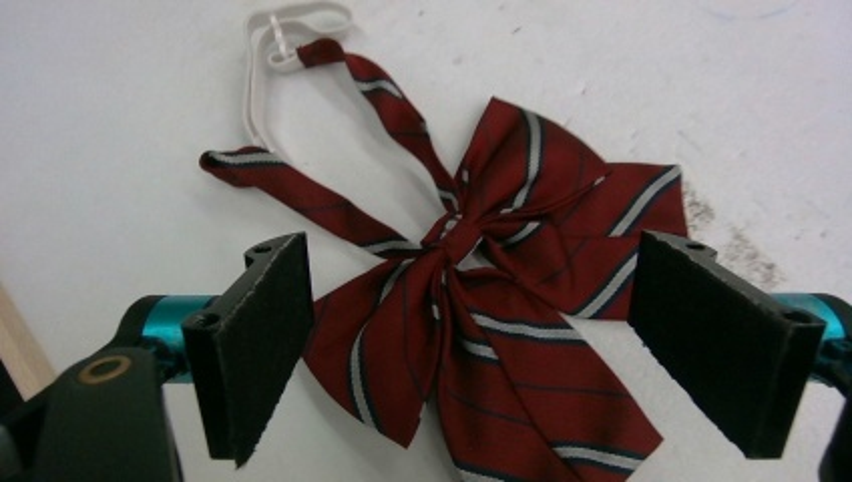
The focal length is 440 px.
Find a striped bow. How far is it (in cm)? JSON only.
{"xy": [449, 332], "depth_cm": 14.0}
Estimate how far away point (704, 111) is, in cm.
18.6
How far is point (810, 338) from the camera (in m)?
0.063
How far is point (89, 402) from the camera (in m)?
0.052
